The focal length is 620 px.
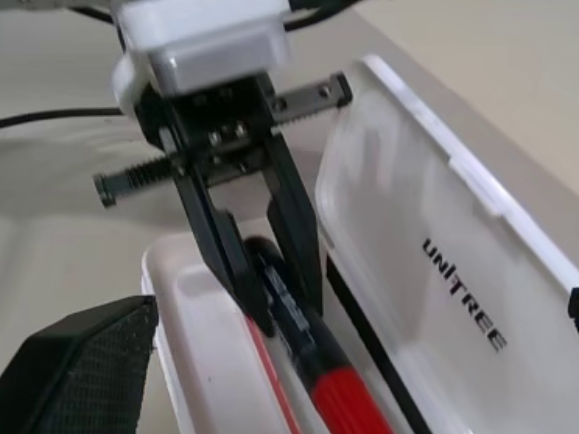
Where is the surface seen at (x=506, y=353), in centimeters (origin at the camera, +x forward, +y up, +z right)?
(19.1, -4.4, 7.0)

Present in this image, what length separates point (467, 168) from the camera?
196 mm

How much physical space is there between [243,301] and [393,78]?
99 mm

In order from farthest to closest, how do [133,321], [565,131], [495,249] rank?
[565,131]
[495,249]
[133,321]

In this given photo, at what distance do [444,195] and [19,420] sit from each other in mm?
171

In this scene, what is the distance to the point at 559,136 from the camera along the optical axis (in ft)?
1.23

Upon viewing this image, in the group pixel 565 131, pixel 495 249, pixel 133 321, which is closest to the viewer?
pixel 133 321

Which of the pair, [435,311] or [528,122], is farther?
[528,122]

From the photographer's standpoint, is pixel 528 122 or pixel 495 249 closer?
pixel 495 249

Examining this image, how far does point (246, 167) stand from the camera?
9.26 inches

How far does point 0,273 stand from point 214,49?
152 millimetres

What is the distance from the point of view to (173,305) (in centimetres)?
25.3

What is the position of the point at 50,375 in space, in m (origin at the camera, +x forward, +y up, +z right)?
(0.069, -0.018, -0.027)

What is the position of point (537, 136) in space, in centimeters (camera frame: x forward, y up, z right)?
(37.4, 5.0, 15.3)

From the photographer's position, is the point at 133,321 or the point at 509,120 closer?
the point at 133,321

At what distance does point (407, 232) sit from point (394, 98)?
1.97 inches

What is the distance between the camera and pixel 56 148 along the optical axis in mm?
336

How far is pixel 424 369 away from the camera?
231 millimetres

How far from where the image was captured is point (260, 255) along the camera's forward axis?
231 mm

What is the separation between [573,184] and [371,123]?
0.16 m

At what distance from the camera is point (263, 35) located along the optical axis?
0.19 m

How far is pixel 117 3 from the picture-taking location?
0.728 ft

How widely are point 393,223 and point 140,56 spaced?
11.2 cm
